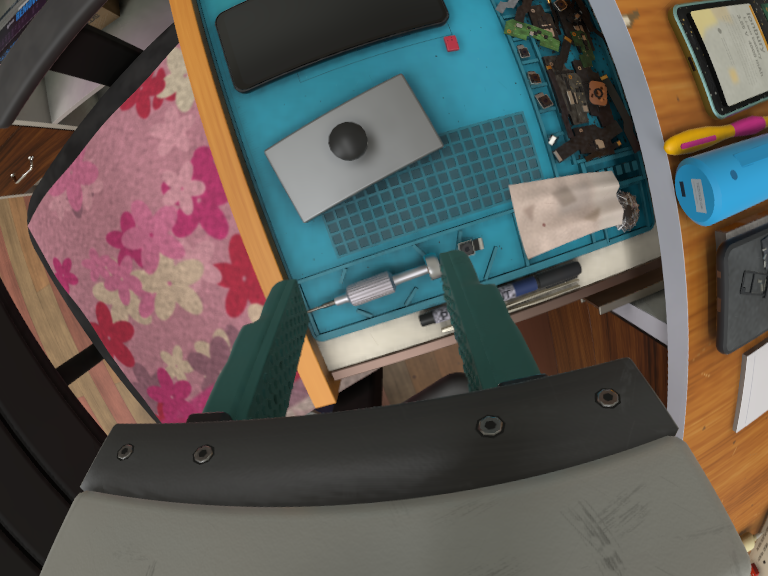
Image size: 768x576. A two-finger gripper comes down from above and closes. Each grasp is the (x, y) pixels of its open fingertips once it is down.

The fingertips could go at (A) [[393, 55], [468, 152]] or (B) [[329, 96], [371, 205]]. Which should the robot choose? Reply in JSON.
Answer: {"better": "B", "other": "slips"}

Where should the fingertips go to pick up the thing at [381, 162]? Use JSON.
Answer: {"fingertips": [[324, 98], [382, 198]]}

